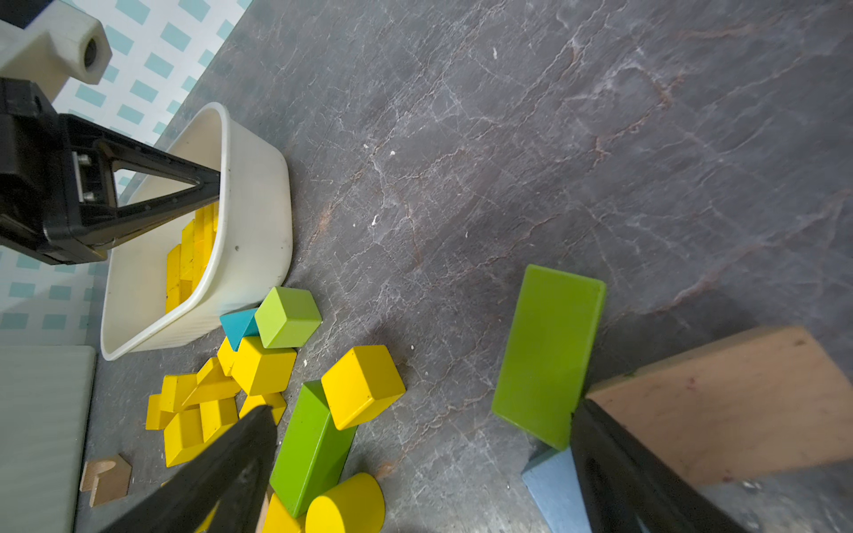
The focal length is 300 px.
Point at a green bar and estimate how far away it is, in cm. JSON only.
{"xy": [313, 443], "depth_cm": 16.8}
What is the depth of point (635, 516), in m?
0.071
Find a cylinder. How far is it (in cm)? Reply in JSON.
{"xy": [345, 502], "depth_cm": 15.5}
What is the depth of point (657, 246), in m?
0.124
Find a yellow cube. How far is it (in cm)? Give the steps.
Pixel: (363, 385)
Endpoints: (327, 400), (396, 368)
Span in pixels = √((396 - 327)² + (400 - 368)²) = 76 px
Physical span ≈ 4.1 cm
Distance = focal length · physical span / span in pixels = 300 · 4.1 / 76 = 16.2 cm
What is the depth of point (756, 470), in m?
0.081
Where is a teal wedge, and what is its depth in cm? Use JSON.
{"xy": [237, 324], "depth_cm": 23.0}
